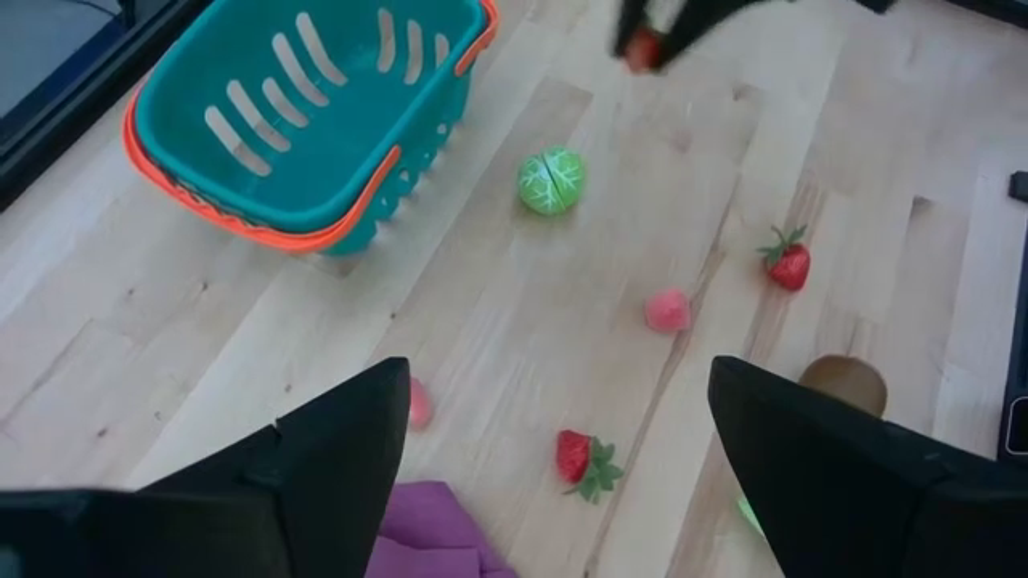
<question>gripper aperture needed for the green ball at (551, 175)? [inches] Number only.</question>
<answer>1.8</answer>
